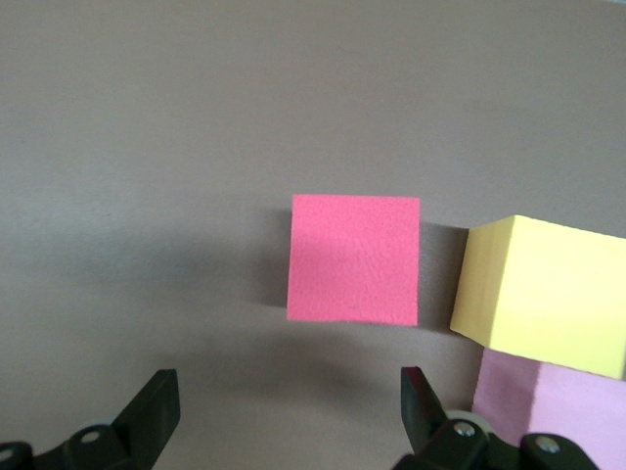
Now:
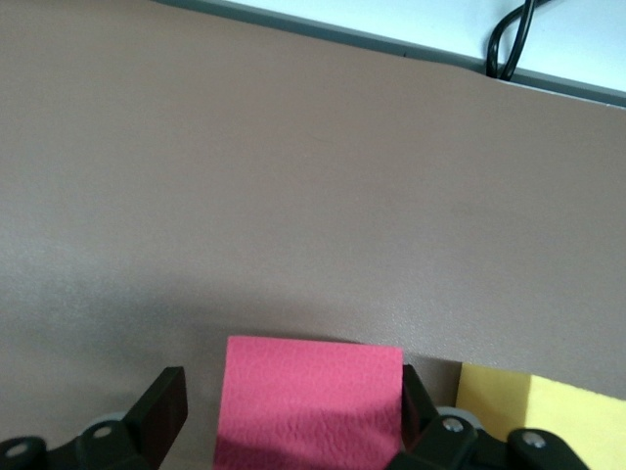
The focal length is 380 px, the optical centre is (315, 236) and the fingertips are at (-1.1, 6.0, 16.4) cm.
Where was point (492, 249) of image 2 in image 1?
[498, 138]
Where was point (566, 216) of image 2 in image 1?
[564, 107]
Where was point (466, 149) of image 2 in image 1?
[475, 51]
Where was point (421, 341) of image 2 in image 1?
[435, 214]
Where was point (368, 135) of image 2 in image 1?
[389, 43]
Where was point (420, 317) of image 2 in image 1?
[435, 195]
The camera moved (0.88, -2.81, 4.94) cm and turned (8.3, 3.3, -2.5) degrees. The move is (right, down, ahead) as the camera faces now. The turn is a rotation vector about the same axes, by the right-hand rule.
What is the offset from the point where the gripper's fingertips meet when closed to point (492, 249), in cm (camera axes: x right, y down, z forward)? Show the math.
Same point in image 1: (498, 138)
Lens distortion: small
Corrected for the turn = (498, 138) rotated by (-8.3, -3.3, 2.5) degrees = (470, 204)
Disparity in y = 204 − 249 = -45 px
Pixels from centre = 204 − 236 = -32 px
Depth = (focal length × move down − pixels from centre × move ahead) / disparity = (380 × (-2.81) − (-32) × 4.94) / (-45) = (-1067.8 − (-158.08)) / (-45) = -909.72 / (-45) = 20.2 cm
Right of the camera = (x − centre x) × depth / focal length = (492 − 315) × 20.2 / 380 = 9.4 cm
Down from the camera = (y − centre y) × depth / focal length = (249 − 236) × 20.2 / 380 = 0.7 cm
From the fingertips = (right, down, depth) − fingertips = (9.4, 0.7, 20.2) − (-1.1, 6.0, 16.4) = (10.5, -5.3, 3.8) cm
Between the fingers? no
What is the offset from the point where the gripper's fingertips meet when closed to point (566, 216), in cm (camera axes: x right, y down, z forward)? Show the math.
Same point in image 1: (564, 107)
Lens distortion: small
Corrected for the turn = (564, 107) rotated by (-8.3, -3.3, 2.5) degrees = (530, 179)
Disparity in y = 179 − 216 = -37 px
Pixels from centre = 179 − 236 = -57 px
Depth = (focal length × move down − pixels from centre × move ahead) / disparity = (380 × (-2.81) − (-57) × 4.94) / (-37) = (-1067.8 − (-281.58)) / (-37) = -786.22 / (-37) = 21.2 cm
Right of the camera ≈ 14.2 cm
Down from the camera ≈ -1.1 cm
From the fingertips = (right, down, depth) − fingertips = (14.2, -1.1, 21.2) − (-1.1, 6.0, 16.4) = (15.3, -7.1, 4.8) cm
Between the fingers? no
